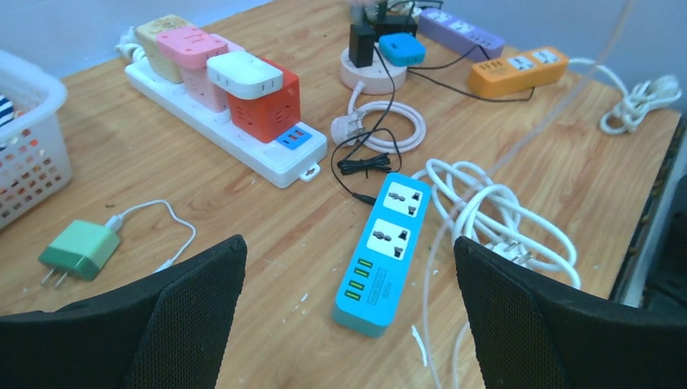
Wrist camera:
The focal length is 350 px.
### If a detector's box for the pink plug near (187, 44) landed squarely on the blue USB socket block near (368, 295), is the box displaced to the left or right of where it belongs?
Right

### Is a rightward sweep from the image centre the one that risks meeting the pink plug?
No

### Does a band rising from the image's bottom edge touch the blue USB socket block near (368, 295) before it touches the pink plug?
Yes

